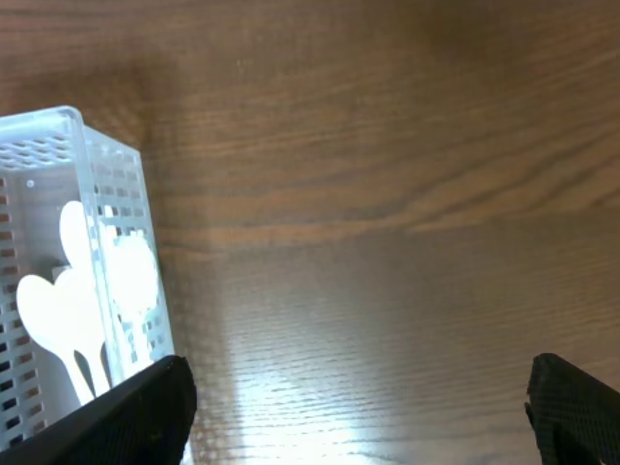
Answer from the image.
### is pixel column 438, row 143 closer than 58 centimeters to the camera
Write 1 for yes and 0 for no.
1

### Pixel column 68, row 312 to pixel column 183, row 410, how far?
From pixel column 68, row 312 to pixel column 183, row 410 it is 292 millimeters.

